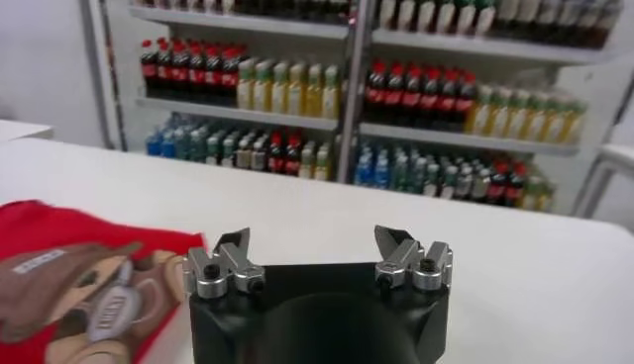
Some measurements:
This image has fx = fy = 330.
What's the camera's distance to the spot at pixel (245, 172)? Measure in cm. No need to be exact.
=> 62 cm
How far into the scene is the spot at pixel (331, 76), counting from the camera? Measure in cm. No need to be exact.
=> 134 cm
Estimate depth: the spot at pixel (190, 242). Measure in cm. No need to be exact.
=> 40 cm
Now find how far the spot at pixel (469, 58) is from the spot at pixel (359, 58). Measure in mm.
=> 652 mm
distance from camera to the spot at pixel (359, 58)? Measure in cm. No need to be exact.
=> 119 cm
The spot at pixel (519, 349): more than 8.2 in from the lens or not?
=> yes
